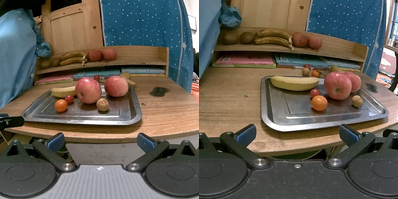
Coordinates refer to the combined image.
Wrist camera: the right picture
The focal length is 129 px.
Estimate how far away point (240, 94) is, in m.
0.267
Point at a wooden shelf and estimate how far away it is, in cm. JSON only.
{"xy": [339, 47], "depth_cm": 61.4}
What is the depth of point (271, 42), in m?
0.475
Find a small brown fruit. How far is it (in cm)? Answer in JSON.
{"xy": [357, 101], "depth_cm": 28.4}
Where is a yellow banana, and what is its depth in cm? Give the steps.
Location: (294, 83)
Edge pixels: (271, 82), (318, 84)
Size in pixels = √((318 - 271)² + (84 - 82)²) = 47 px
True size ≈ 11.9 cm
Distance from the camera = focal length × true size / size in pixels = 129 × 11.9 / 47 = 32.7 cm
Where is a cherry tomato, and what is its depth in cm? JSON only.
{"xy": [314, 92], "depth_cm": 28.8}
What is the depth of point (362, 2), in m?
0.495
